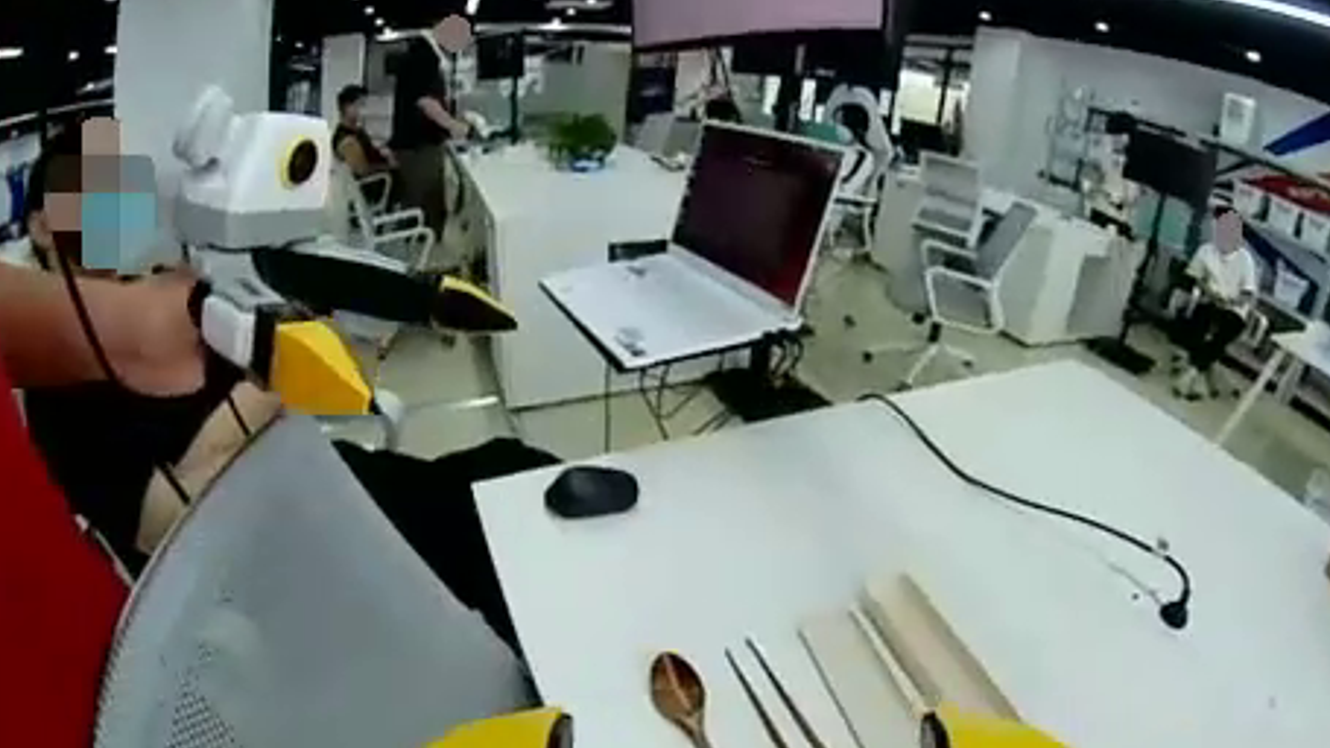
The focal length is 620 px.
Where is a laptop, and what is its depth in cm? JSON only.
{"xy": [732, 279], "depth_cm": 89.8}
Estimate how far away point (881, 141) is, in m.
3.012
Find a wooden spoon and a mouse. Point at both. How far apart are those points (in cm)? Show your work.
Wooden spoon: at (679, 696), depth ~ 43.0 cm
Mouse: at (580, 492), depth ~ 62.2 cm
Offset across the image ~ 18.0 cm
Depth offset = 62.2 - 43.0 = 19.2 cm
Straight-line distance = sqrt(offset across the image**2 + depth offset**2) = sqrt(18.0**2 + 19.2**2) = 26.3 cm
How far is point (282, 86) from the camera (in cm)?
347.4
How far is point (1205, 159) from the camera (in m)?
2.874
